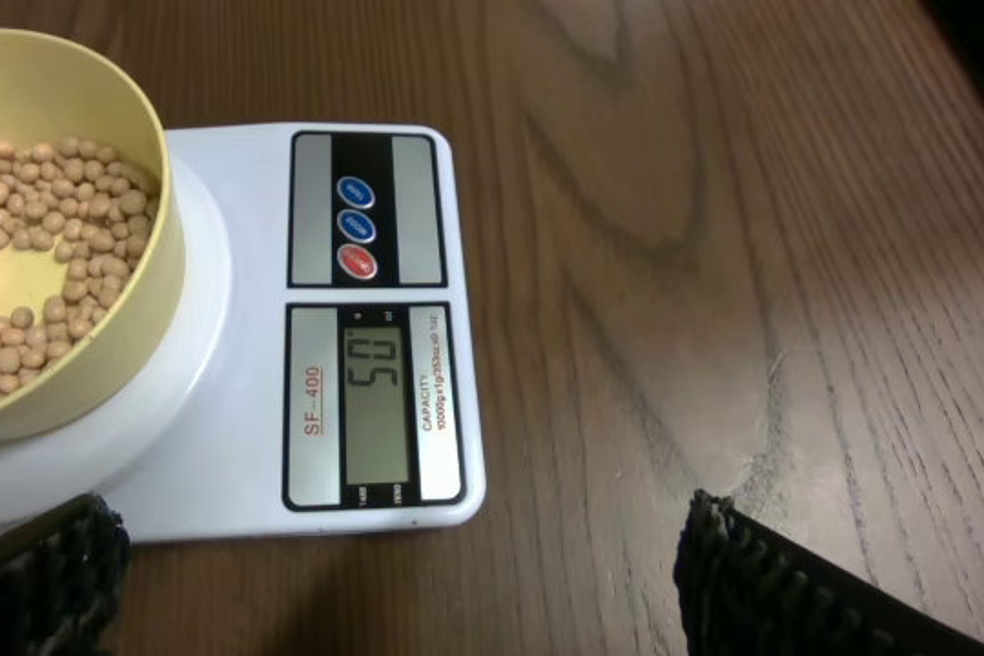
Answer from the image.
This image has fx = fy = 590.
**Set the gripper width for the display at pixel (x=376, y=372): how wide is it? A rough figure will do. Reply in plain English.**
The width of the display at pixel (x=376, y=372) is 19 mm.

**how big is the display at pixel (x=376, y=372) lengthwise
A rough figure will do. Reply in plain English.**
The estimated length of the display at pixel (x=376, y=372) is 50 mm.

**Roughly how far is the display at pixel (x=376, y=372) from the scale at pixel (x=287, y=427) in the actual scene? A rough figure will do. Reply in plain English.**
Measured point to point, the display at pixel (x=376, y=372) and the scale at pixel (x=287, y=427) are 34 mm apart.

**Along the viewing direction, how far away is the display at pixel (x=376, y=372)? A rough figure will do. Reply in plain English.**
The camera is separated from the display at pixel (x=376, y=372) by 195 mm.

